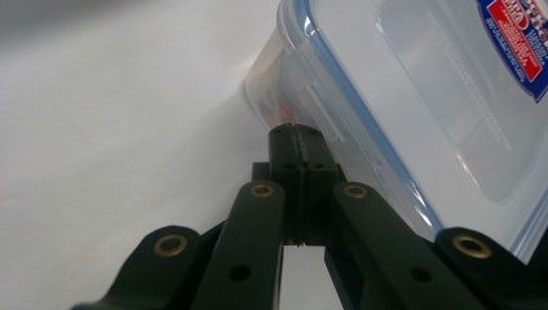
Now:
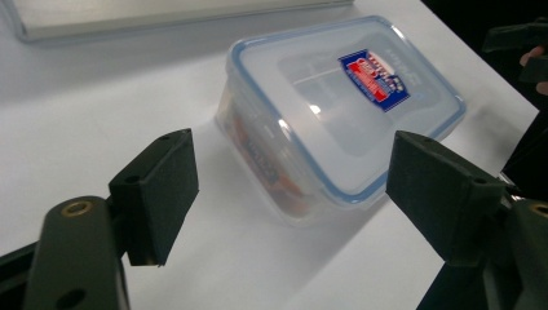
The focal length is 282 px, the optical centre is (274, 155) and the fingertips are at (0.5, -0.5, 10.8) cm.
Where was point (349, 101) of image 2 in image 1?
[485, 81]
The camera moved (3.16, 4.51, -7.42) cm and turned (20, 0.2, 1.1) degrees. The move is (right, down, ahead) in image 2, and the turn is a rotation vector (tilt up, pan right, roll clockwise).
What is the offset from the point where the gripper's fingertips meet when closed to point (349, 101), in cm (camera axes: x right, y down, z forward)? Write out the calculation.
Match in image 1: (485, 81)
Lens distortion: small
Without the rotation = (485, 81) rotated by (-20, -0.2, -1.1) degrees = (477, 177)
Parallax in x = 477 − 349 = 128 px
Pixels from centre = 477 − 274 = 203 px
Depth = (focal length × move right − pixels from centre × move ahead) ÷ parallax = (282 × 3.16 − 203 × (-7.42)) ÷ 128 = (891.12 − (-1506.26)) ÷ 128 = 2397.38 ÷ 128 = 18.7 cm
Right of the camera = (x − centre x) × depth ÷ focal length = (349 − 274) × 18.7 ÷ 282 = 5.0 cm
Down from the camera = (y − centre y) × depth ÷ focal length = (101 − 155) × 18.7 ÷ 282 = -3.6 cm
Offset = (right, down, depth) − fingertips = (5.0, -3.6, 18.7) − (0.5, -0.5, 10.8) = (4.5, -3.1, 7.9) cm
Between the fingers? no
